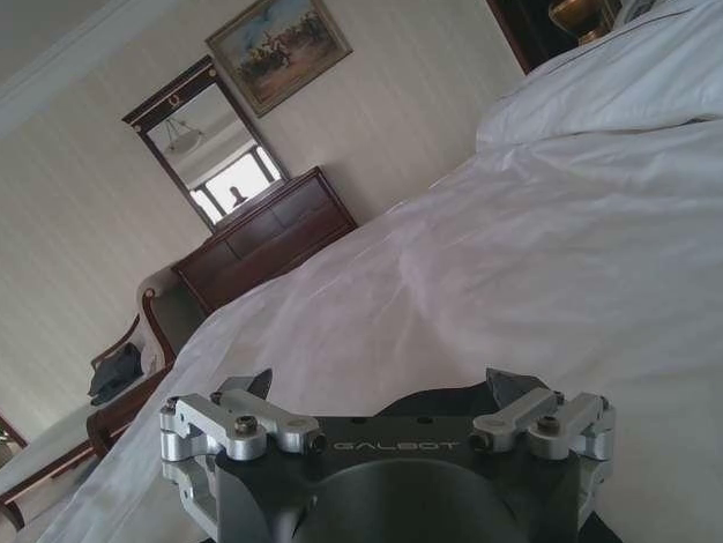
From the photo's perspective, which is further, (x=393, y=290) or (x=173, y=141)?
(x=173, y=141)

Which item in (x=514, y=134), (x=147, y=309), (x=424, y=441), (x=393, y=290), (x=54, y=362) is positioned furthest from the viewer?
(x=54, y=362)

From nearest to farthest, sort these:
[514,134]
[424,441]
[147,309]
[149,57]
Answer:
[424,441], [514,134], [147,309], [149,57]

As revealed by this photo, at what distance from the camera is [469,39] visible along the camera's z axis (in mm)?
3129

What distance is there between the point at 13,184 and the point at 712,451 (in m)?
4.063

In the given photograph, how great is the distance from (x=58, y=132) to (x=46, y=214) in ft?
1.961

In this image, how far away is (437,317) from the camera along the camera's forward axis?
19.50 inches

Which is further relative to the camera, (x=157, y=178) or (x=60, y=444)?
(x=157, y=178)

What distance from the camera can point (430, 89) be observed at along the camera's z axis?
3.193m

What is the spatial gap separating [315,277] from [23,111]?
10.597 feet

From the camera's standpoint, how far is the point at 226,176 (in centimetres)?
322.6

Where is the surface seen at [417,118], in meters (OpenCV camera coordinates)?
(0.400, -1.093, 3.234)

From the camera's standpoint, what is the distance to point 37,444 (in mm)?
3170

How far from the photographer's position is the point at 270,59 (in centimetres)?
309.5

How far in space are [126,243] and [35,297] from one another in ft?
2.760

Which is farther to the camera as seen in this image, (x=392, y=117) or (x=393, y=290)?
(x=392, y=117)

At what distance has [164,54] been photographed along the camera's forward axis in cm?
306.6

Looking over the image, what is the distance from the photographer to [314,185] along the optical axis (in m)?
2.845

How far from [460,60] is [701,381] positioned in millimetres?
3326

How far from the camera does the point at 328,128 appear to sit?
10.587ft

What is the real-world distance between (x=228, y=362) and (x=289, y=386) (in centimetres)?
29.7

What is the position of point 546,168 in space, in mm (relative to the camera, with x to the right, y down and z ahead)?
(306, -171, 747)

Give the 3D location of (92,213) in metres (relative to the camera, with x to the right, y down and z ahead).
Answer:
(-1.962, -0.426, 3.274)
